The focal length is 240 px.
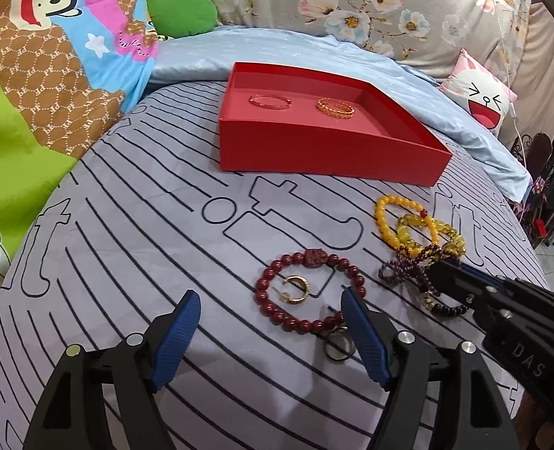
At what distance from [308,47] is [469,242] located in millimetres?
770

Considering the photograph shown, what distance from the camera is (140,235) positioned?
0.468 ft

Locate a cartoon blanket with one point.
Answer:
[39, 113]

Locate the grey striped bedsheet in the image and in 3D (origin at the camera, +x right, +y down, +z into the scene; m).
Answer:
(134, 228), at (-0.100, 0.002, 0.145)

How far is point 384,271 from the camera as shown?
0.502 ft

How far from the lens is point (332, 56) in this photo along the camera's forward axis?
0.541m

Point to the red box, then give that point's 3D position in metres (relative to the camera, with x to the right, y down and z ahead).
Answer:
[326,158], at (0.043, -0.057, 0.195)

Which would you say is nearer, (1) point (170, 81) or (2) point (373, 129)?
(2) point (373, 129)

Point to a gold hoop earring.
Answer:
(297, 289)

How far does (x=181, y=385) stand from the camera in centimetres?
9.2

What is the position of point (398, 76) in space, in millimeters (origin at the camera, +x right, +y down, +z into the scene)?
(450, -548, 658)

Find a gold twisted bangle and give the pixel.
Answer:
(335,107)

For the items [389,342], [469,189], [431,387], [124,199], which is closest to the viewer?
[389,342]

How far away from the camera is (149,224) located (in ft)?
0.491

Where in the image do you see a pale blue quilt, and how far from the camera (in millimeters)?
(307, 51), 527 millimeters

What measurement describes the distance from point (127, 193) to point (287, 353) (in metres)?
0.168

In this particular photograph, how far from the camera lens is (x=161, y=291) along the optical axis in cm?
12.2

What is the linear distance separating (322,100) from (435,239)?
27.6 cm

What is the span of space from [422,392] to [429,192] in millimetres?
245

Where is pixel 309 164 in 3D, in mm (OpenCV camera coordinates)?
(29, -52, 199)

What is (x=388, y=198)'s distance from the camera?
19.8cm

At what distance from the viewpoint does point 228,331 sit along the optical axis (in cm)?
11.6
